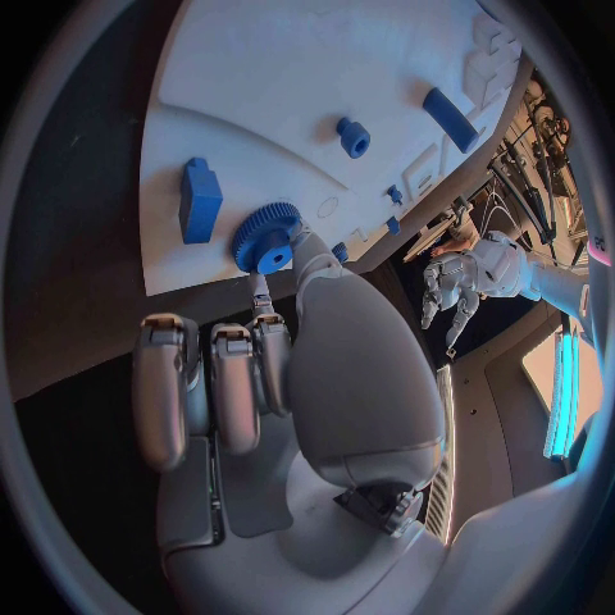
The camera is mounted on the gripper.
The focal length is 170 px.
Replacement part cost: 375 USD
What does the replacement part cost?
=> The replacement part costs 375 USD.
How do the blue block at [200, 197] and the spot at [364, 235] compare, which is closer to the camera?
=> the blue block at [200, 197]
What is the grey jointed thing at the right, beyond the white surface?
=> It is a robotic hand on an arm.
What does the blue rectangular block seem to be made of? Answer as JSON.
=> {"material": "plastic"}
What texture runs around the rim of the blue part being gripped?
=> Fine ridged teeth
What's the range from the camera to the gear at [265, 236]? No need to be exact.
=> 120 millimeters
